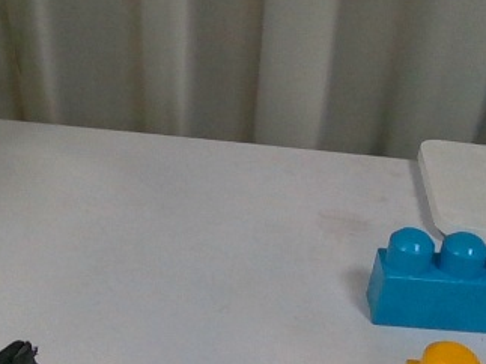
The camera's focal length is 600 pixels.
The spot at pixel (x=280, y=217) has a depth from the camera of 482 mm.
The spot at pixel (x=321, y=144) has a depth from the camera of 664 mm.
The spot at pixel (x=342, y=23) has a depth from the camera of 606 mm.
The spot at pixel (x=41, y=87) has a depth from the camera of 649 mm.
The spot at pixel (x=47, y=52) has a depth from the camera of 627 mm.
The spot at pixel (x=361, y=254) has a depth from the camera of 442 mm.
